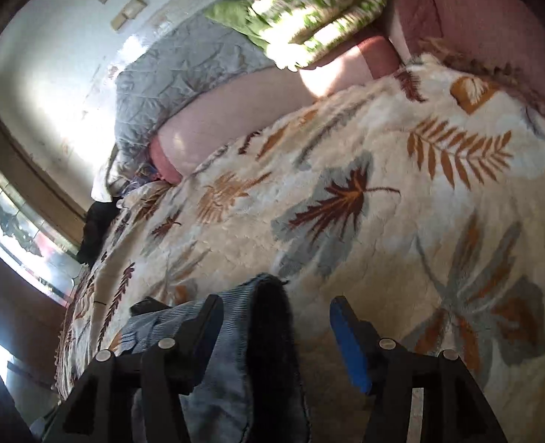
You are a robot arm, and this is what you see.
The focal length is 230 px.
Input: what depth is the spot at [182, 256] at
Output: Around 0.347 m.
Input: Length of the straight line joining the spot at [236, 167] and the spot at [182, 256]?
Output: They're about 0.209 m apart.
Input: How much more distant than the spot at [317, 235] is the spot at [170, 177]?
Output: About 0.473 m.
